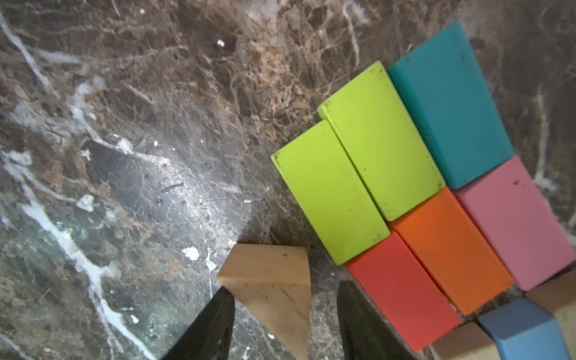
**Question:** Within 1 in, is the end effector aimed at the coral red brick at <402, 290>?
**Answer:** No.

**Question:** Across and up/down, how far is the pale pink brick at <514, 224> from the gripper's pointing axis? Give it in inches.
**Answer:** Right by 4.2 in; up by 1.1 in.

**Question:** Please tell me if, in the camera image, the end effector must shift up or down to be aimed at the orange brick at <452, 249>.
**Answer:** Up.

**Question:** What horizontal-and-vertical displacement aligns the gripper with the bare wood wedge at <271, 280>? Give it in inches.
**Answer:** Left by 0.3 in; up by 0.5 in.

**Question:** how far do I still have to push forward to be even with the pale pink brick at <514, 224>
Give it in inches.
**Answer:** 0.5 in.

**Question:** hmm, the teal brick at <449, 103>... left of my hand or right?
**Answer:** Right.

